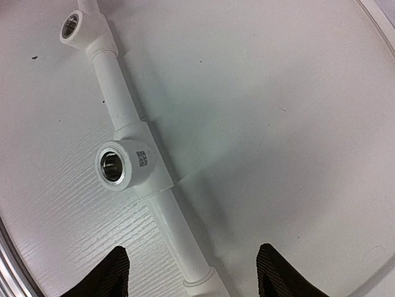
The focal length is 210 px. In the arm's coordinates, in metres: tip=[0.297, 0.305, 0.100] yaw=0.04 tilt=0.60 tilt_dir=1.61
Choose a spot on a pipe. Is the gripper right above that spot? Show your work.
Pipe: pixel (172, 228)
Going straight down, the gripper lands at: (195, 218)
Gap right in the picture ≈ -0.020 m
Gap up in the picture ≈ -0.005 m
Picture right, in the arm's axes = (cos(yaw), sin(yaw)) = (cos(0.04), sin(0.04)) = (0.999, 0.040)
Picture up, in the arm's axes = (-sin(yaw), cos(yaw)) = (-0.040, 0.999)
Move = gap right * picture right + gap up * picture up = -0.020 * (0.999, 0.040) + (-0.005) * (-0.040, 0.999) = (-0.020, -0.006) m
New position = tip + move = (0.297, 0.305) + (-0.020, -0.006) = (0.277, 0.299) m
Length of the move = sqrt((-0.020)^2 + (-0.006)^2) = 0.021 m
Lined up (within 0.02 m)? 0.021 >= 0.02, so no
